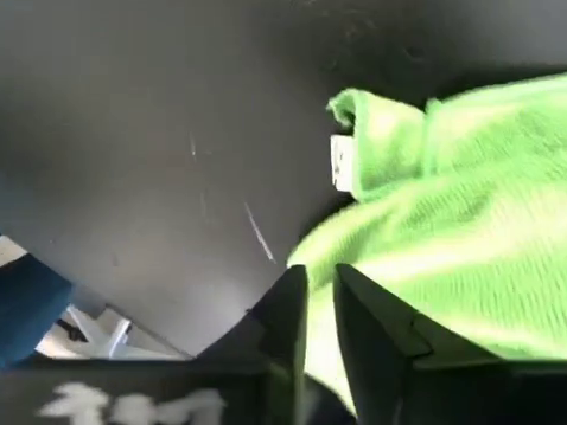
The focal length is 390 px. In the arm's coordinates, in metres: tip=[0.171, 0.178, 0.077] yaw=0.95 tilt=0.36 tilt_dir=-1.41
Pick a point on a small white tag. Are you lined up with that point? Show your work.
Small white tag: at (342, 142)
Going straight down, the gripper lands at: (346, 176)
Gap right in the image ~ -0.004 m
Gap up in the image ~ 0.008 m
Image right, in the arm's axes = (cos(yaw), sin(yaw)) = (cos(0.95), sin(0.95)) = (0.582, 0.813)
Image up, in the arm's axes = (-sin(yaw), cos(yaw)) = (-0.813, 0.582)
Move = gap right * image right + gap up * image up = -0.004 * (0.582, 0.813) + 0.008 * (-0.813, 0.582) = (-0.009, 0.001) m
Target = tip + move = (0.171, 0.178) + (-0.009, 0.001) = (0.162, 0.179) m
Length of the move = sqrt((-0.009)**2 + 0.001**2) = 0.009 m
Lined up (within 0.02 m)? 0.009 < 0.02, so yes
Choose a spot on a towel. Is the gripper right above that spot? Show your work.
Towel: at (499, 224)
Going straight down, the gripper lands at: (346, 176)
Gap right in the image ~ 0.053 m
Gap up in the image ~ 0.003 m
Image right, in the arm's axes = (cos(yaw), sin(yaw)) = (cos(0.95), sin(0.95)) = (0.582, 0.813)
Image up, in the arm's axes = (-sin(yaw), cos(yaw)) = (-0.813, 0.582)
Move = gap right * image right + gap up * image up = 0.053 * (0.582, 0.813) + 0.003 * (-0.813, 0.582) = (0.028, 0.045) m
Target = tip + move = (0.171, 0.178) + (0.028, 0.045) = (0.199, 0.223) m
Length of the move = sqrt(0.028**2 + 0.045**2) = 0.053 m
Lined up (within 0.02 m)? 0.053 >= 0.02, so no
